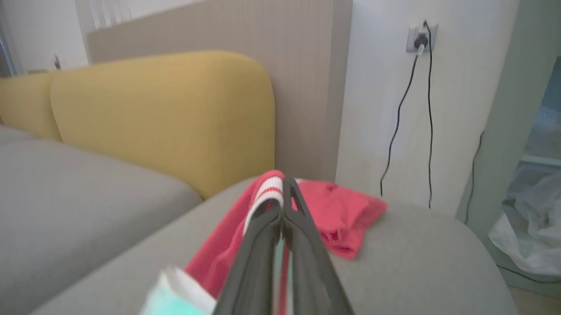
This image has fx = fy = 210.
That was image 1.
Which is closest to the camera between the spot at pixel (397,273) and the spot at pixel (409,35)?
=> The spot at pixel (397,273)
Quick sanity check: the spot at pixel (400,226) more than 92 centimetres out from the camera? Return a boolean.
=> False
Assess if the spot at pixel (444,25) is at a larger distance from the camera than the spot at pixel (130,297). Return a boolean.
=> True
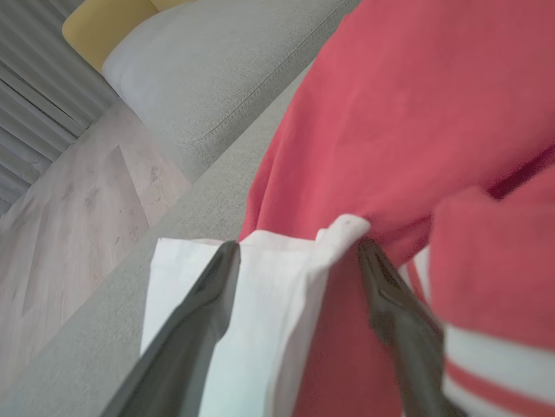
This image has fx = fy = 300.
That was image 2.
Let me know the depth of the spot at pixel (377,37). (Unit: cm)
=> About 18.1 centimetres
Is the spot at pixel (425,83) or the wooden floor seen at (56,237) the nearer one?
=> The spot at pixel (425,83)
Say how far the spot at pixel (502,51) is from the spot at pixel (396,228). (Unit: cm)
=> About 9.5 centimetres
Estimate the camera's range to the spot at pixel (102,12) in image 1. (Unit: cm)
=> About 122.7 centimetres
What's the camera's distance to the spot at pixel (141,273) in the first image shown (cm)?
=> About 27.2 centimetres
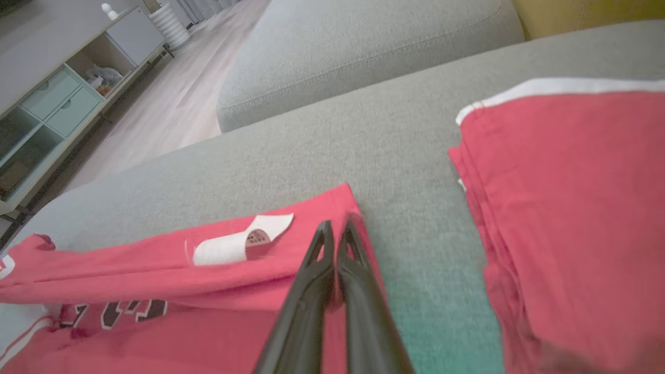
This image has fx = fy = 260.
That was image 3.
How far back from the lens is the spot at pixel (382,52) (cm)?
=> About 37.5 centimetres
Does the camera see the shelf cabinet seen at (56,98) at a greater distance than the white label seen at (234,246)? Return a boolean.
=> True
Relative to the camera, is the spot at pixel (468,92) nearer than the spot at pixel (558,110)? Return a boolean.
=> False
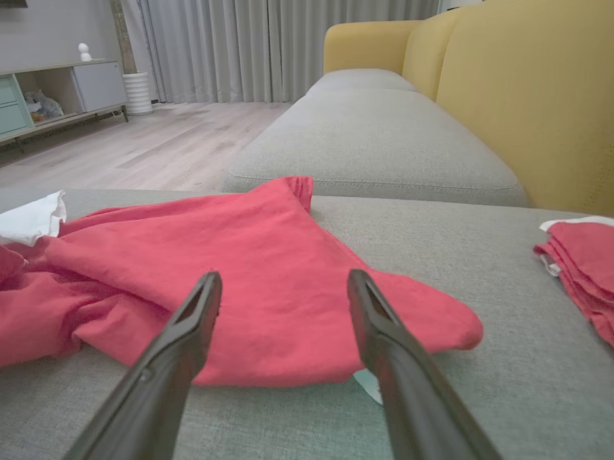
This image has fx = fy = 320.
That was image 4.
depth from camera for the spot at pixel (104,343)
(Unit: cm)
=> About 15.9 centimetres
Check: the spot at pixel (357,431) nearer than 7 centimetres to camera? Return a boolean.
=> False
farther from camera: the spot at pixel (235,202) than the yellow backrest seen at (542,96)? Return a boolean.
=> False
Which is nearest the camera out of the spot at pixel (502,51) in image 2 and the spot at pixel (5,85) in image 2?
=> The spot at pixel (502,51) in image 2
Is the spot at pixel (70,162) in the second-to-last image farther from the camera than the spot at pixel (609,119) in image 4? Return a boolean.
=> True
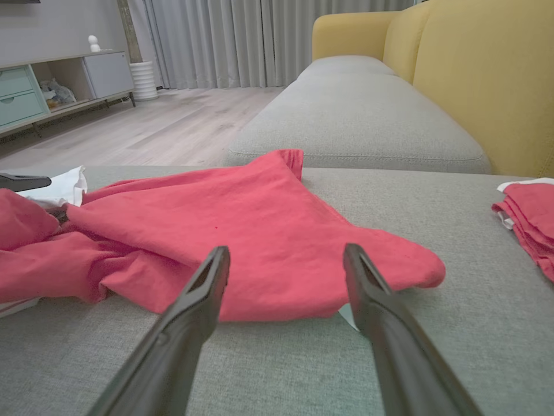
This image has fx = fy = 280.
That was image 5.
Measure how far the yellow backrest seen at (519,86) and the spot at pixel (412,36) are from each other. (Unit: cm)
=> About 111.3 centimetres
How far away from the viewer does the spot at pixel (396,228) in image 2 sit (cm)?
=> About 9.3 centimetres
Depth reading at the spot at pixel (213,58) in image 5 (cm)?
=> About 345.7 centimetres
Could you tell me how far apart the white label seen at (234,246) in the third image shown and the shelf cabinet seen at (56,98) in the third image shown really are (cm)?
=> About 231.3 centimetres
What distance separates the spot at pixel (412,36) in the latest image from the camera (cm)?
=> About 141.5 centimetres
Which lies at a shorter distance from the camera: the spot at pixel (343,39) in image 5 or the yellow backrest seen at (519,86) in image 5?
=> The yellow backrest seen at (519,86) in image 5
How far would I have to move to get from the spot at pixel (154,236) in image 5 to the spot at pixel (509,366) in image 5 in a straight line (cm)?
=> About 23.0 centimetres
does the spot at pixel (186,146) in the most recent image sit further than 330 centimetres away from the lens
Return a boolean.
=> False
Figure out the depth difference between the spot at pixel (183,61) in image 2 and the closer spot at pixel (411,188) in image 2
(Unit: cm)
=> About 53.9 centimetres
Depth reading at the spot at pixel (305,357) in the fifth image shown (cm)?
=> About 15.3 centimetres
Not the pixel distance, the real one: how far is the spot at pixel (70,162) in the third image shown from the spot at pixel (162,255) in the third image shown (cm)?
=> About 252.6 centimetres
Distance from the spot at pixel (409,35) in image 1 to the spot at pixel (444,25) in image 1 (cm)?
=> About 9.7 centimetres
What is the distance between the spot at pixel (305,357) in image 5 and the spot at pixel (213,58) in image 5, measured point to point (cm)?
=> About 384.8 centimetres
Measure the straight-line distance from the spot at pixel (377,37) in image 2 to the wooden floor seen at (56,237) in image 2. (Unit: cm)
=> About 189.9 centimetres
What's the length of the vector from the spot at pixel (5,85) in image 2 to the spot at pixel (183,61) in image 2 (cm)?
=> About 294.9 centimetres
